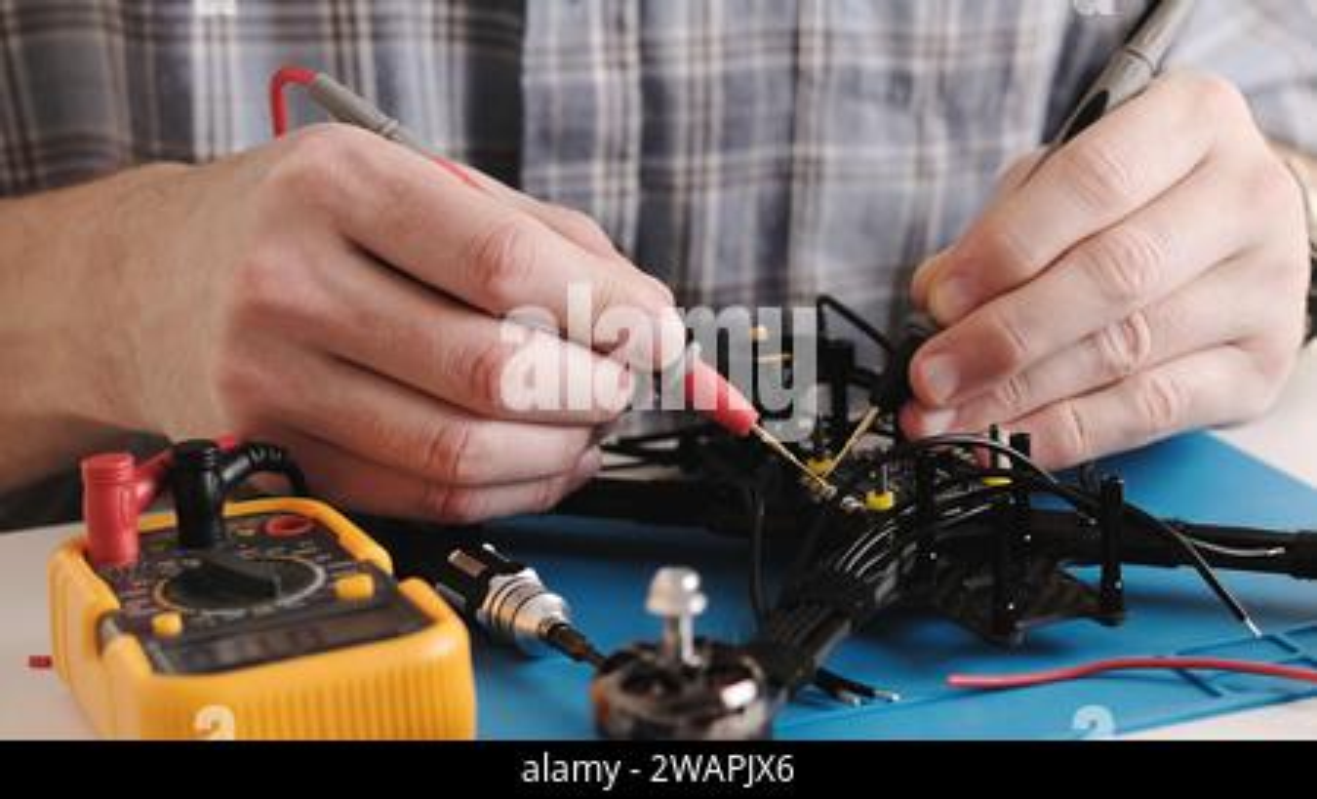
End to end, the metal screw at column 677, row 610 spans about 15 mm.
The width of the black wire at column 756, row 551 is 2 mm.
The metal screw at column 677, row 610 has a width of 9 mm.
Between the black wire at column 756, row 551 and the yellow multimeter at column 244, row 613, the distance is 107 mm.
